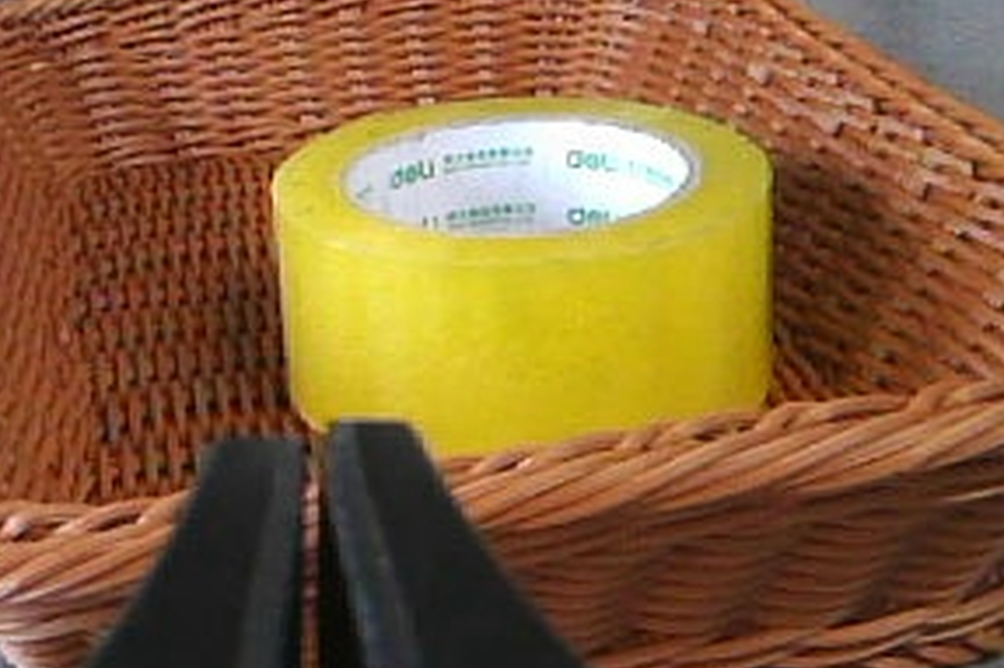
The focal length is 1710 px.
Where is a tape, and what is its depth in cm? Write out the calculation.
Position in the image: (522, 267)
Edge pixels: (280, 294), (768, 250)
Size in the image = √((768 − 280)² + (294 − 250)²) = 490 px
True size ≈ 10.3 cm
Depth = focal length × true size ÷ size in the image = 1710 × 10.3 ÷ 490 = 35.9 cm
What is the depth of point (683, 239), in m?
0.336
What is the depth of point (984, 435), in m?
0.251
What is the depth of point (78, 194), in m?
0.521
